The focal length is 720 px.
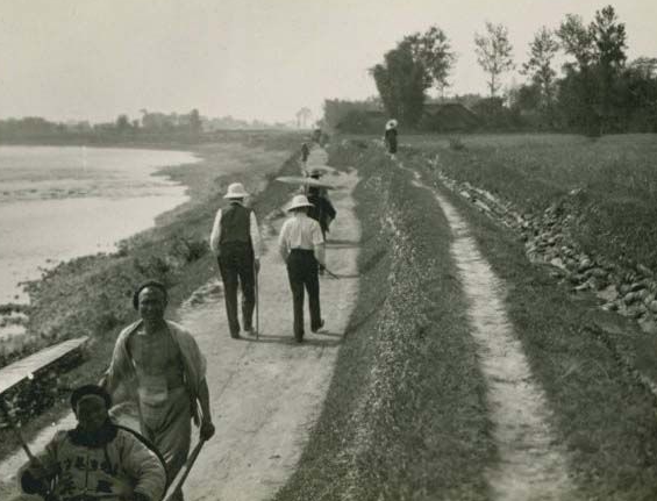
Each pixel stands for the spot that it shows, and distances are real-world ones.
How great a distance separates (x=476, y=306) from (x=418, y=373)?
2.46 m

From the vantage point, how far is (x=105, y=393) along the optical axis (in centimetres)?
478

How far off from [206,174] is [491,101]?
26991 mm

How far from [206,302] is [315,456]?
655cm

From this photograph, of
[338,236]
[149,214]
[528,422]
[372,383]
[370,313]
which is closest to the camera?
[528,422]

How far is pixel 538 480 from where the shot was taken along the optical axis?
17.0 ft

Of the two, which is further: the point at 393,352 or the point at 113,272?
the point at 113,272

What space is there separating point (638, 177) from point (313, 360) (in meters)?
10.9

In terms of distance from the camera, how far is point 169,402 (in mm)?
5688

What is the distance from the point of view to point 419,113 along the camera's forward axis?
57051 mm

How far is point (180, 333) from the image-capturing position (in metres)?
5.72

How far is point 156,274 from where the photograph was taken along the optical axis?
1843 cm

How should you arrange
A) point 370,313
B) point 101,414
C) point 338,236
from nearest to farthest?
point 101,414, point 370,313, point 338,236

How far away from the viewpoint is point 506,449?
5.70 metres

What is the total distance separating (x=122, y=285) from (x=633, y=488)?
53.6 feet

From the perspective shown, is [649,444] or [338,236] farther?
[338,236]

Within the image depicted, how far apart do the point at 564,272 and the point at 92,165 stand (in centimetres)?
7341

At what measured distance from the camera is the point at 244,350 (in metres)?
10.5

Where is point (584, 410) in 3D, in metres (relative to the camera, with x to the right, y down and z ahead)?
(2.14, 1.34, 6.05)

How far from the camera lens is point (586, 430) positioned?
5.68 m

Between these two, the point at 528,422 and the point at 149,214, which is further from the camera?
the point at 149,214

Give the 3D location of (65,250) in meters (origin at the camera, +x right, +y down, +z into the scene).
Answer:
(-10.72, 0.00, 29.05)

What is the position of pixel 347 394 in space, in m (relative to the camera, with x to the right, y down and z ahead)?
(0.22, 1.71, 8.49)
